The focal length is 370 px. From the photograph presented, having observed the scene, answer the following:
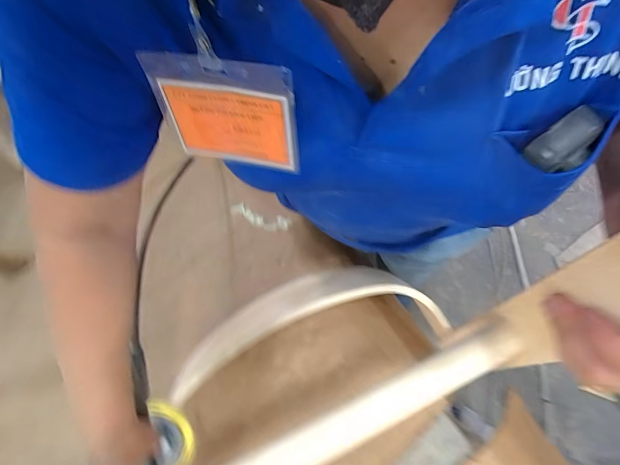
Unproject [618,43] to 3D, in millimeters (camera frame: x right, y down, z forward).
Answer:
(166, -102, 187)

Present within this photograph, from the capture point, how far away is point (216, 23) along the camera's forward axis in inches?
8.19

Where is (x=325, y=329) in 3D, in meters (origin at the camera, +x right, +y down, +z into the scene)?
(0.030, 0.185, 0.691)

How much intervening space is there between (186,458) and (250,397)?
15.1 cm

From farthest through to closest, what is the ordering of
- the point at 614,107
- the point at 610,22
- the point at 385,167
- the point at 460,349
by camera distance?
1. the point at 460,349
2. the point at 385,167
3. the point at 614,107
4. the point at 610,22

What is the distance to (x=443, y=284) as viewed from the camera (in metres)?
1.369

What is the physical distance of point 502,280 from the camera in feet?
4.315

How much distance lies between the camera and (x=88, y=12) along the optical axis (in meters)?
0.213

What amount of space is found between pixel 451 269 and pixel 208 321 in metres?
0.980

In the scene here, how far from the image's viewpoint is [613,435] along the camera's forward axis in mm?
1144

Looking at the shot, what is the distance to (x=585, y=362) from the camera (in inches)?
7.44

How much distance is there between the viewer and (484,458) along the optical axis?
0.599 metres

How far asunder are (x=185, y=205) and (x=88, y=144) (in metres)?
0.515

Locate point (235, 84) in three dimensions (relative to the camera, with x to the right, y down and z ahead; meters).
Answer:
(-0.048, -0.096, 0.241)

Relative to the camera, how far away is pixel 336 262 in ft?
2.432

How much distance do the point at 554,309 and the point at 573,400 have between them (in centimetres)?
134.8

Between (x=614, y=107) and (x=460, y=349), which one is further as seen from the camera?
(x=460, y=349)

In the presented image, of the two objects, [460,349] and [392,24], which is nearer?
[392,24]

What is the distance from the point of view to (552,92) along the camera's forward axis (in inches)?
8.36

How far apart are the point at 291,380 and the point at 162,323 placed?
27.3 centimetres

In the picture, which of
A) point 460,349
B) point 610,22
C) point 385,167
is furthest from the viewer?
point 460,349

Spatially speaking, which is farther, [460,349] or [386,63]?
[460,349]

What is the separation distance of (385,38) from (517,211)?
15.0cm
